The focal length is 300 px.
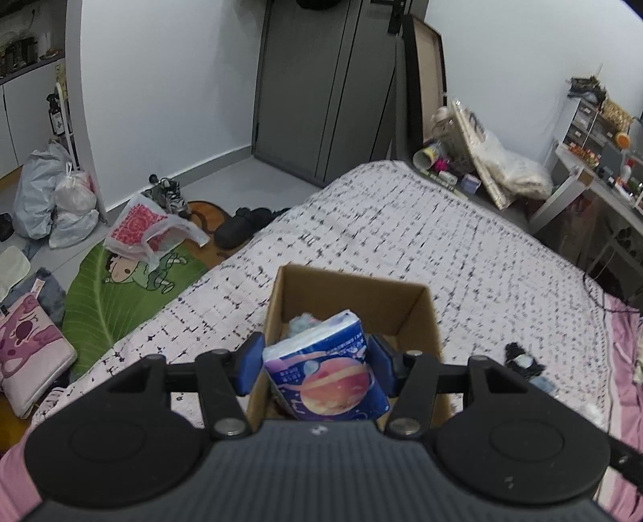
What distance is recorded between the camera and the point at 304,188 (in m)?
1.489

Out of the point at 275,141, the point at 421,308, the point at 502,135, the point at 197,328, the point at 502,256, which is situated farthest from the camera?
the point at 275,141

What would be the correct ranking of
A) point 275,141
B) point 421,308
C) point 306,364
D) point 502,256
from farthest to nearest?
point 275,141
point 502,256
point 421,308
point 306,364

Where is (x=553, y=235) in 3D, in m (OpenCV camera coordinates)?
(0.838, -0.113, 0.814)

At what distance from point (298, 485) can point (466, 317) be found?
0.418 m

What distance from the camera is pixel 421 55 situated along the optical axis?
68.0cm

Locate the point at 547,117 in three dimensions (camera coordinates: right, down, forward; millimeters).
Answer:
(827, -542, 733)

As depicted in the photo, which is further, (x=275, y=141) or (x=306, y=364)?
(x=275, y=141)

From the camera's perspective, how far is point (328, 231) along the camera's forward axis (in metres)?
0.486

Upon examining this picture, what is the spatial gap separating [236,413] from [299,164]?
1573mm

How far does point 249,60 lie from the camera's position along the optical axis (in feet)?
4.014

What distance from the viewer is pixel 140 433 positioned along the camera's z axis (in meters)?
0.050

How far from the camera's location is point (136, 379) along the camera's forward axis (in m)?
0.078

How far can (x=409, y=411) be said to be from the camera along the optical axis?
0.216 feet

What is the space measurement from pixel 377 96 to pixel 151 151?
100.4 centimetres

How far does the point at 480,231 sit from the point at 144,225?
1.039m

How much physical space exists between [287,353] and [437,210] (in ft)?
1.833

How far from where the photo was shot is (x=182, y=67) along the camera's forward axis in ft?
3.144

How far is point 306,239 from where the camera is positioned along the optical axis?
456mm

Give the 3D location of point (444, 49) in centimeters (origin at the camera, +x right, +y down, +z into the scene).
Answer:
(47.8, -82.4, 82.5)

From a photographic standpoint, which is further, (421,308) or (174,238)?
(174,238)

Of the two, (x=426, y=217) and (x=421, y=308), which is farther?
(x=426, y=217)

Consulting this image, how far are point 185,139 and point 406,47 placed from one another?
1.040m
